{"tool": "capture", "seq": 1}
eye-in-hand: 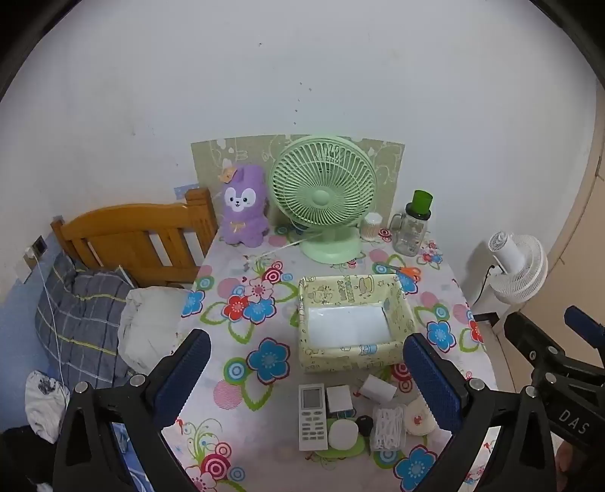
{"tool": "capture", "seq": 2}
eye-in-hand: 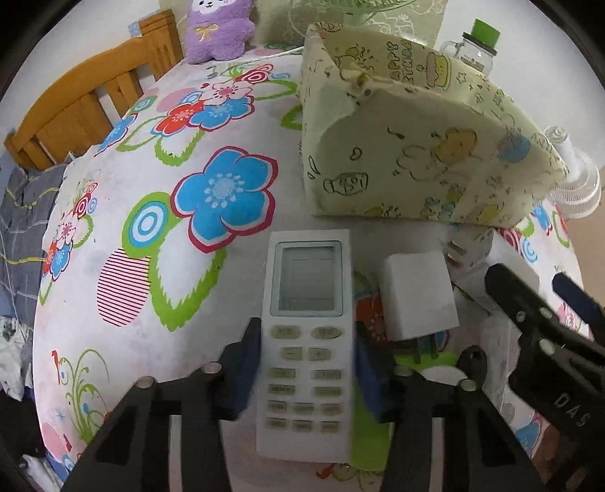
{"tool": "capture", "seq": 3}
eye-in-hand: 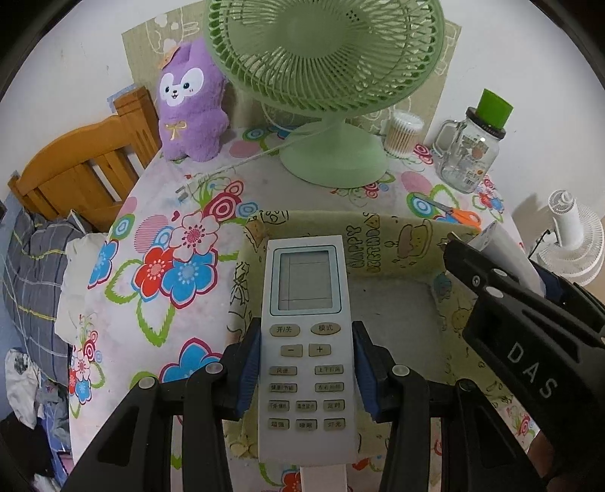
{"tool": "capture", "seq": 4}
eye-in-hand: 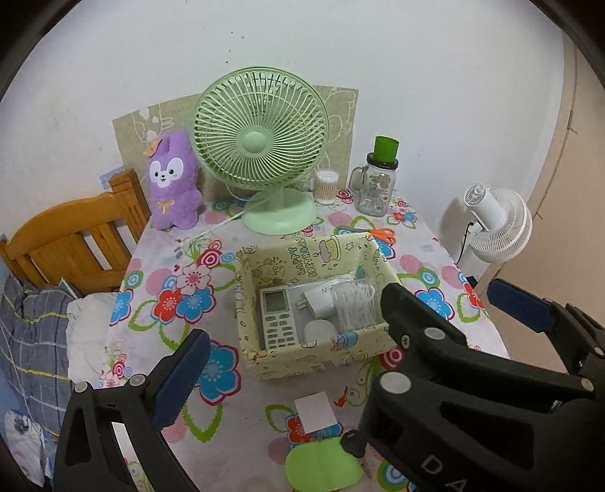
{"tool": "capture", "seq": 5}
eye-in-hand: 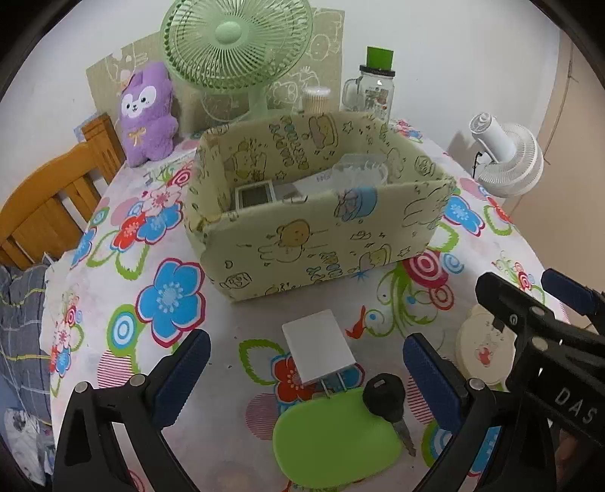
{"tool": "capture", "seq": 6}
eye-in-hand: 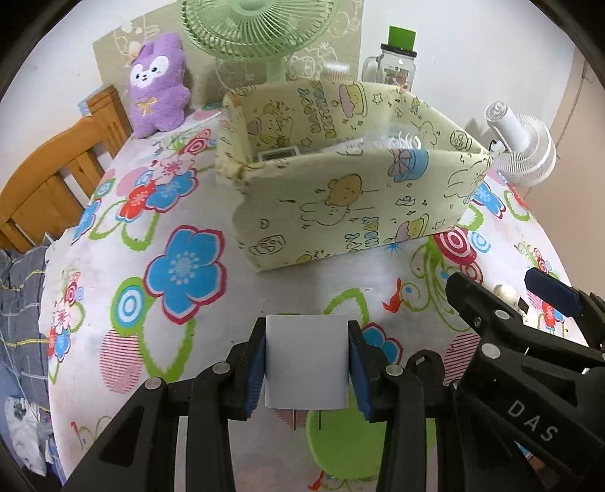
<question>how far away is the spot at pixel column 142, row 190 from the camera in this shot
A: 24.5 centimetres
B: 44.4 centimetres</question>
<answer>A</answer>
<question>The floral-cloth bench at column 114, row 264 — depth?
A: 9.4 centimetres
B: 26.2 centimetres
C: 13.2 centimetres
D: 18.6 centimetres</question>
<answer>D</answer>
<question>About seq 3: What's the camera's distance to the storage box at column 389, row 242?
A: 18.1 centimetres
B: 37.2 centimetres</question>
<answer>A</answer>
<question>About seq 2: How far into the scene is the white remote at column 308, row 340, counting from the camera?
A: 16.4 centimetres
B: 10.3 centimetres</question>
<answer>B</answer>
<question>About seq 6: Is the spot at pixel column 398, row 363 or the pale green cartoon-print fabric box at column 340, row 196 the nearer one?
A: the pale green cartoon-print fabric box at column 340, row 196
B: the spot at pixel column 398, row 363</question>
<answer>A</answer>
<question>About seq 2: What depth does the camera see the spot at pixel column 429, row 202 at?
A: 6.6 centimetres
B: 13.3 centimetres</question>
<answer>B</answer>
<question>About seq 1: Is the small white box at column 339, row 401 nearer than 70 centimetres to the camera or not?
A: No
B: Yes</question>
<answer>B</answer>
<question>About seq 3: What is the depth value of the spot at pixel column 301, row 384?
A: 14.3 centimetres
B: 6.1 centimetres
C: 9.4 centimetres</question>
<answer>C</answer>
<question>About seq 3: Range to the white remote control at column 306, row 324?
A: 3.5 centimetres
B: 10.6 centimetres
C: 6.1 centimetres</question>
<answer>B</answer>
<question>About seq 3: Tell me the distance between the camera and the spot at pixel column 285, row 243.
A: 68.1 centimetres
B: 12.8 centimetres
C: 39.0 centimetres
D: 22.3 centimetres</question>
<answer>B</answer>
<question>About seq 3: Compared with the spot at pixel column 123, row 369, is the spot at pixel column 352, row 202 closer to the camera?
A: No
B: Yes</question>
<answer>A</answer>
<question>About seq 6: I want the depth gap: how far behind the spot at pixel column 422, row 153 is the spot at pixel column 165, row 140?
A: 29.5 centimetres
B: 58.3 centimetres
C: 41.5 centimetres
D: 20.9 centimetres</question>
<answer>D</answer>
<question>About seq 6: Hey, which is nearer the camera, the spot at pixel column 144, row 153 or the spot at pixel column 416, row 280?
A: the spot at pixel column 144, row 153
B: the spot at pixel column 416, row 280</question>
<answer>B</answer>
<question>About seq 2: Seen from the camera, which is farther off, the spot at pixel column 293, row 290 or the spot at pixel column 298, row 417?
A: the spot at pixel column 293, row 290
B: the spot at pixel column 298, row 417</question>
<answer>A</answer>
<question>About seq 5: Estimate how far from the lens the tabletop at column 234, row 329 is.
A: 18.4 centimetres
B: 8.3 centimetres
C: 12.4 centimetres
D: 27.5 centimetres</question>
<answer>A</answer>
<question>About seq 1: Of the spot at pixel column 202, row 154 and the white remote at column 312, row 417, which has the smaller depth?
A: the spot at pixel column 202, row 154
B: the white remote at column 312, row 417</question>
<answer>B</answer>
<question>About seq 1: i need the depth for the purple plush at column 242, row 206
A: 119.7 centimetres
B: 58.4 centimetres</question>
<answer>B</answer>
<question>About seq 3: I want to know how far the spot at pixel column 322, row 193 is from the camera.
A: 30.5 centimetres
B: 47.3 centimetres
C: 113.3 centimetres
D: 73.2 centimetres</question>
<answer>A</answer>
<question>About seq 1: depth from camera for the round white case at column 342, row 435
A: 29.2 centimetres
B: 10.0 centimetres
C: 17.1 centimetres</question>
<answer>A</answer>
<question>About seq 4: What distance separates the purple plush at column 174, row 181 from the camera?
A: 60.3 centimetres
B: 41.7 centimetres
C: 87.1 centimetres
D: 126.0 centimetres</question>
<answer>B</answer>
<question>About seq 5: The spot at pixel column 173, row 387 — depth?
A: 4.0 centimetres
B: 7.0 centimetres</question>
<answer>B</answer>
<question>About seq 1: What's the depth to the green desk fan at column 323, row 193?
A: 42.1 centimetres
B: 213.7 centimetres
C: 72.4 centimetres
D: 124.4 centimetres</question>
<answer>A</answer>
